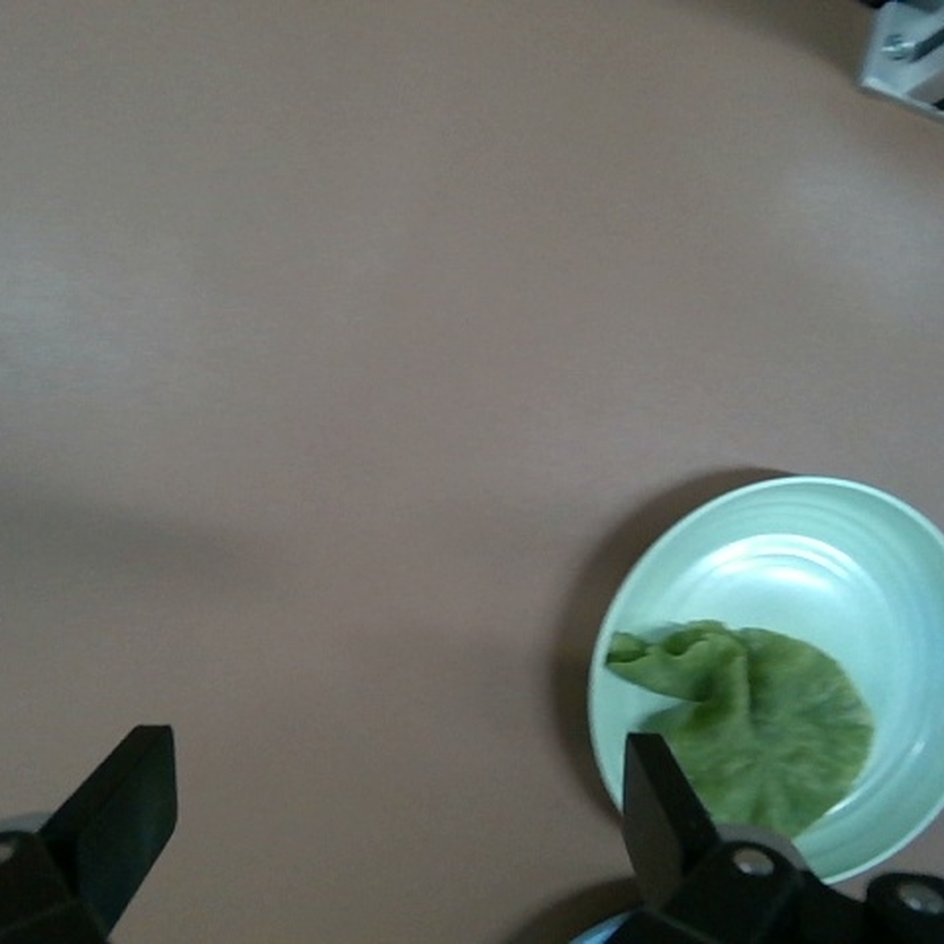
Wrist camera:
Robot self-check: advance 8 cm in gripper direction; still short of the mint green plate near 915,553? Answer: Yes.
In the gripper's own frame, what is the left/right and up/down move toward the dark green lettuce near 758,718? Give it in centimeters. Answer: Right: 15.5 cm; down: 6.6 cm.
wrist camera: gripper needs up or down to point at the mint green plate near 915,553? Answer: Up.
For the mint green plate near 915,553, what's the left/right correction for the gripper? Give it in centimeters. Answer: Right: 23.2 cm.
